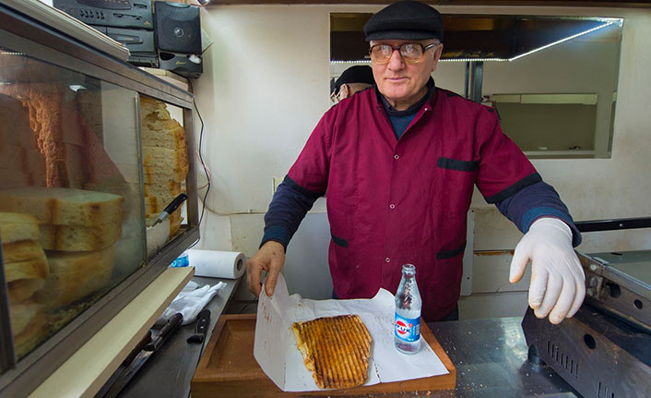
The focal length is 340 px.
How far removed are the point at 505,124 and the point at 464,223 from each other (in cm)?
243

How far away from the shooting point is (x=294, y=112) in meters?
2.20

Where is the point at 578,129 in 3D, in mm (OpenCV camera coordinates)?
(2412, -659, 3230)

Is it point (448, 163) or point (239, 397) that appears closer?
point (239, 397)

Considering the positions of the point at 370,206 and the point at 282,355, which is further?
the point at 370,206

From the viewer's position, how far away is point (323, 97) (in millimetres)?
2195

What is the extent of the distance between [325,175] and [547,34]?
208 centimetres

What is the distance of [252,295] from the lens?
2.27m

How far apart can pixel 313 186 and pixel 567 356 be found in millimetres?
1100

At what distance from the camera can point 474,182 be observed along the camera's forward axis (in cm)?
154

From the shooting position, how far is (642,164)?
245 cm

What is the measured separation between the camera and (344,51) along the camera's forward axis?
2408 millimetres

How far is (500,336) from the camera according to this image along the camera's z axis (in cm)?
118

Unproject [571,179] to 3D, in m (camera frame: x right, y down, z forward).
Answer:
(1.75, -0.14, 2.42)

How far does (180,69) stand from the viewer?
190 centimetres

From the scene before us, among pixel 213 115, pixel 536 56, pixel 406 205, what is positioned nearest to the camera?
pixel 406 205

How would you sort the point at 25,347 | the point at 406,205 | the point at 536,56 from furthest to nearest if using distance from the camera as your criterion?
the point at 536,56 > the point at 406,205 > the point at 25,347

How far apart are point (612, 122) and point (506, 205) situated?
1.74 meters

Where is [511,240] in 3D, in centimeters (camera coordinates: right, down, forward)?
(134, 30, 244)

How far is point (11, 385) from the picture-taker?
49 centimetres

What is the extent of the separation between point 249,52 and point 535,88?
3152mm

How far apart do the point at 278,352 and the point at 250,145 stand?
153cm

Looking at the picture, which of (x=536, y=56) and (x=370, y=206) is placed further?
(x=536, y=56)
